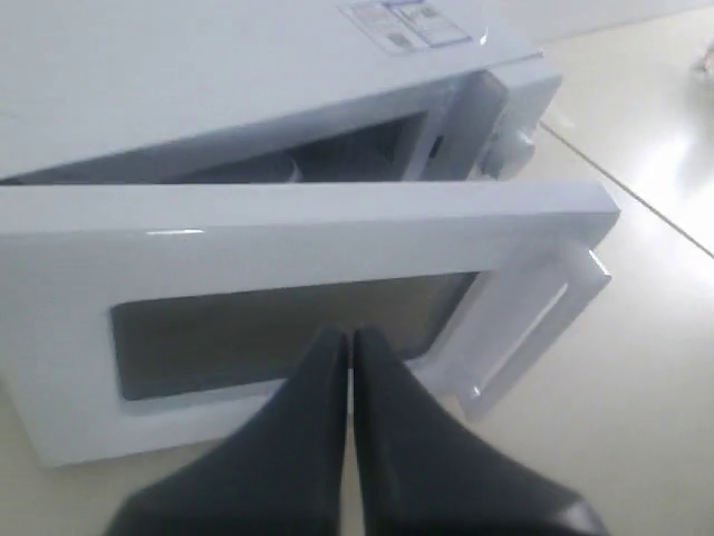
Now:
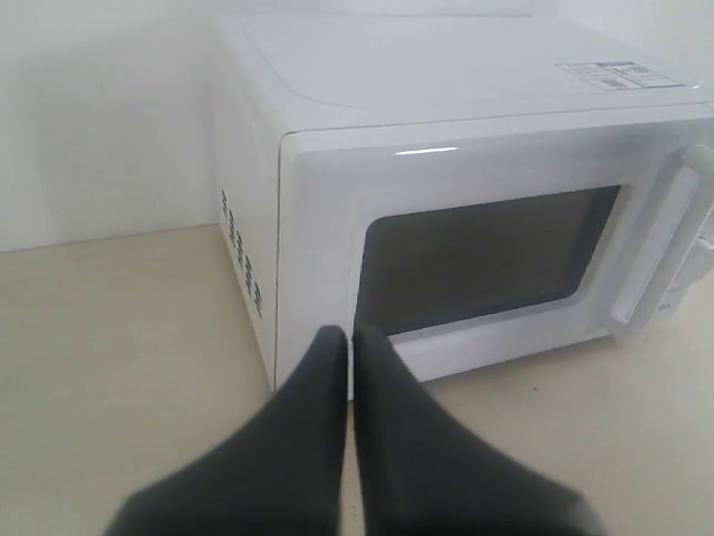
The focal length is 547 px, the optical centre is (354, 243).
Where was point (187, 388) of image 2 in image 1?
out of view
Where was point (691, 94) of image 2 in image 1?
[476, 52]
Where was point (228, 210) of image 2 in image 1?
out of view
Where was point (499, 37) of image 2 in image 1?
out of view
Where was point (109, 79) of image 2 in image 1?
out of view
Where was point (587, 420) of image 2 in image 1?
hidden
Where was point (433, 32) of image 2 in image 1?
out of view
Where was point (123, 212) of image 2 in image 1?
out of view
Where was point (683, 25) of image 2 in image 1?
out of view
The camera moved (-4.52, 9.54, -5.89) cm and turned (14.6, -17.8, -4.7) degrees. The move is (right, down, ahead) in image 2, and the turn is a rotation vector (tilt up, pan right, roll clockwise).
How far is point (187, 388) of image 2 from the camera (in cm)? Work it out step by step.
Match in image 1: out of view, so can't triangulate
Depth ~ 48.4 cm
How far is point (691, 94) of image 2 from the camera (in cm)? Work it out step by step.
Match in image 1: (476, 52)
Lens distortion: small
Without the rotation = (476, 52) rotated by (-14.6, 17.8, 4.7) degrees = (674, 203)
Shift in y = 203 - 94 = 109 px
Pixels from centre = 203 - 243 = -40 px
Depth = (focal length * move down - pixels from centre * move ahead) / shift = (547 * 9.54 - (-40) * (-5.89)) / 109 = (5218.38 - 235.6) / 109 = 4982.78 / 109 = 45.7 cm
